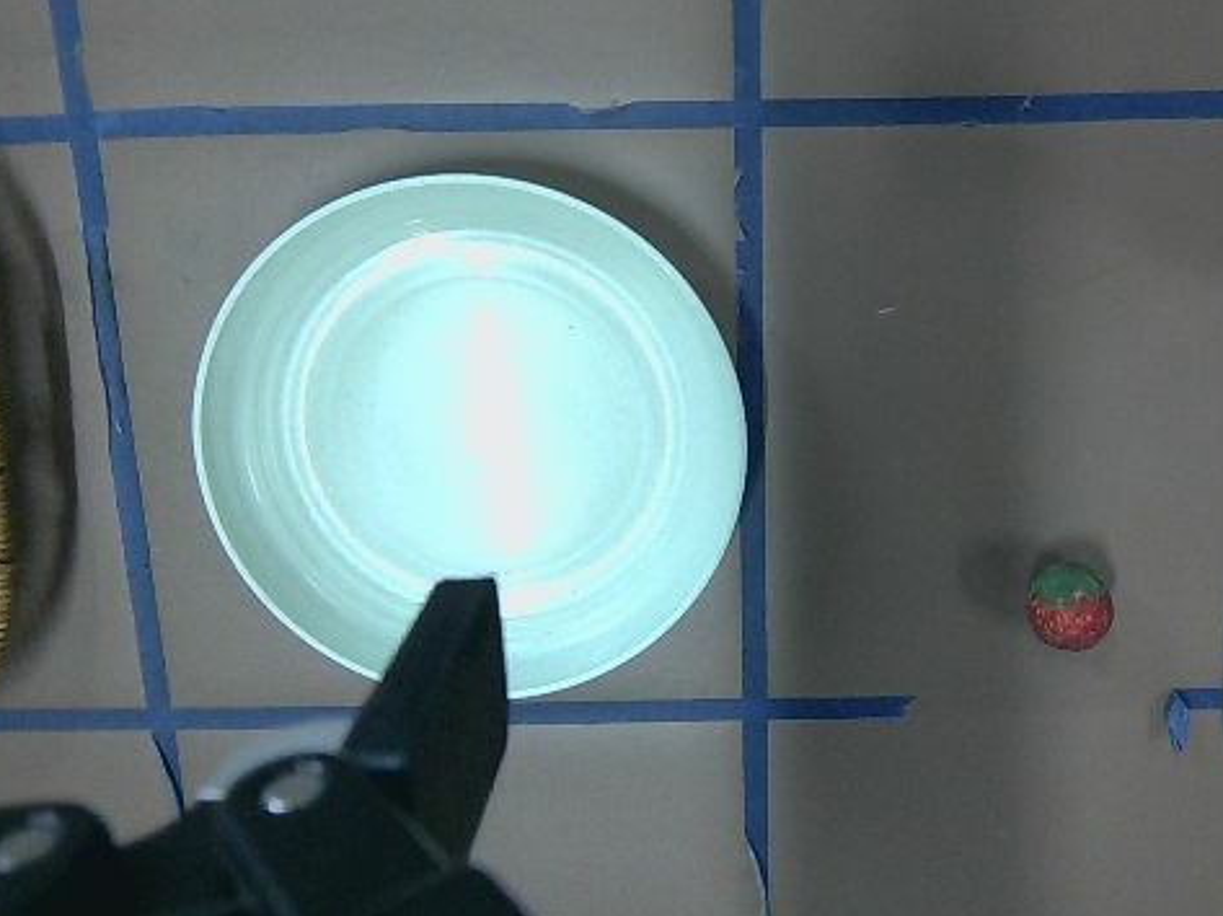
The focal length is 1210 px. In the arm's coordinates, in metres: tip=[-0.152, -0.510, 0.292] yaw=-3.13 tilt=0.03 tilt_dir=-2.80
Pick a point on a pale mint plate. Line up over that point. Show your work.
Pale mint plate: at (458, 379)
Going straight down, the gripper lands at: (801, 267)
Error right in the image ~ -0.127 m
Error up in the image ~ -0.039 m
Image right, in the arm's axes = (cos(yaw), sin(yaw)) = (cos(-3.13), sin(-3.13)) = (-1.000, -0.012)
Image up, in the arm's axes = (-sin(yaw), cos(yaw)) = (0.012, -1.000)
Move = error right * image right + error up * image up = -0.127 * (-1.000, -0.012) + (-0.039) * (0.012, -1.000) = (0.127, 0.041) m
Goal = tip + move = (-0.152, -0.510) + (0.127, 0.041) = (-0.025, -0.469) m
Distance to move = sqrt(0.127**2 + 0.041**2) = 0.133 m
Lined up before the move (within 0.02 m)? 0.133 >= 0.02, so no
